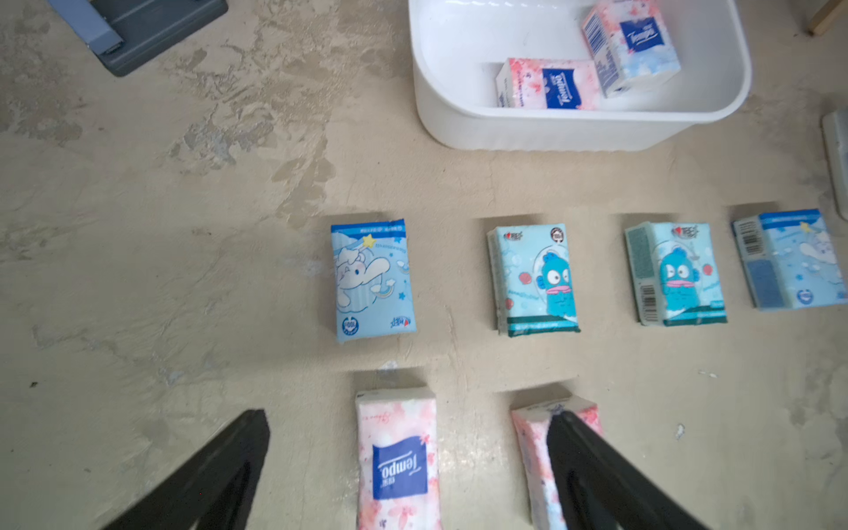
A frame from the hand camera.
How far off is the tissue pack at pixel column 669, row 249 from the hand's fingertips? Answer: 23.2 cm
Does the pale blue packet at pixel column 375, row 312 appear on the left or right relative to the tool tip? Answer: left
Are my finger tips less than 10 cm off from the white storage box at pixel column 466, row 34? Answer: no
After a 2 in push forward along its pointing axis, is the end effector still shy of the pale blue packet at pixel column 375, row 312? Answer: yes
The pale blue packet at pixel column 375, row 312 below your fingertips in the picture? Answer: no
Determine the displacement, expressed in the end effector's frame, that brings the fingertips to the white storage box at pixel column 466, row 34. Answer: right by 5.0 cm, up by 13.4 cm, forward by 25.6 cm
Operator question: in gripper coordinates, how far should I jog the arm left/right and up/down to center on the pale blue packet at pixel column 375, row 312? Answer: left by 2.2 cm, down by 2.6 cm
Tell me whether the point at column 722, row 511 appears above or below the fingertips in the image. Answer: below
